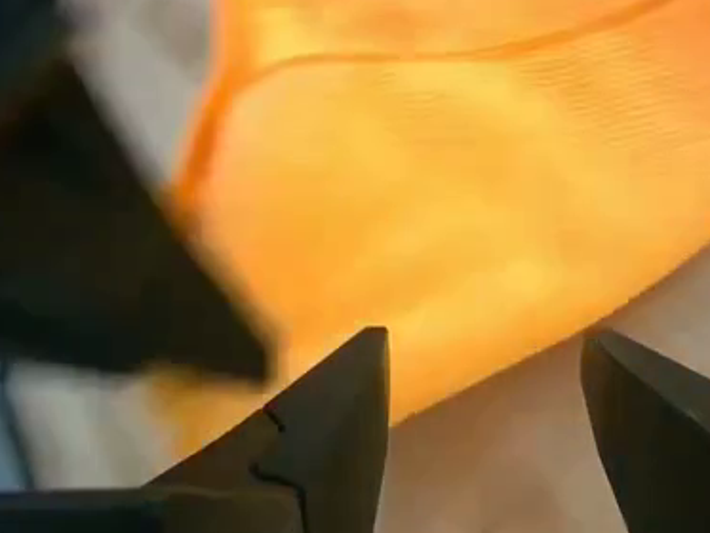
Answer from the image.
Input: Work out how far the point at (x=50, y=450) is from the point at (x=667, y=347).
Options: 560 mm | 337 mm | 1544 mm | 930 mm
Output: 337 mm
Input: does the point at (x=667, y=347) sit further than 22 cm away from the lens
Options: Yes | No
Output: No
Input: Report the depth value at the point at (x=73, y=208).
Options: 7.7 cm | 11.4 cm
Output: 11.4 cm
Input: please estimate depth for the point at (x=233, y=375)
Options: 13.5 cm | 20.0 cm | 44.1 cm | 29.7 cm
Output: 13.5 cm
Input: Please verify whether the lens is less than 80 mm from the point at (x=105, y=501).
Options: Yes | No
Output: Yes
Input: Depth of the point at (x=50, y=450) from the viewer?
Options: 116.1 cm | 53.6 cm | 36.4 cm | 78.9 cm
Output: 36.4 cm
